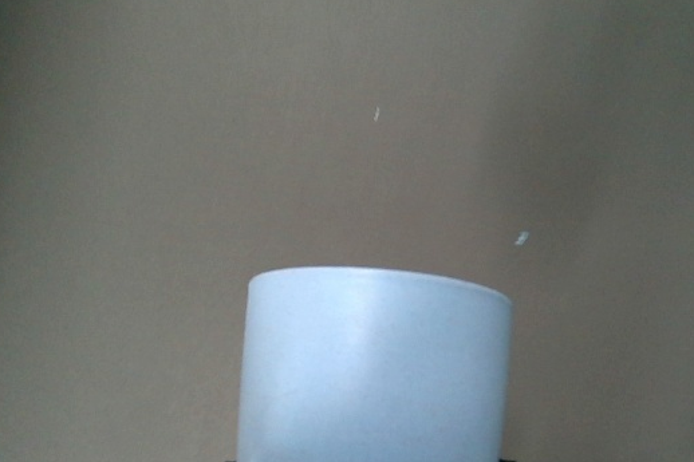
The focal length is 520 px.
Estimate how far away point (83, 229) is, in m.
0.44
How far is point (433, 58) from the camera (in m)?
0.42
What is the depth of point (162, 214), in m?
0.44
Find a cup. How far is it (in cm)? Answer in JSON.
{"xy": [370, 417], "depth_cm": 11.2}
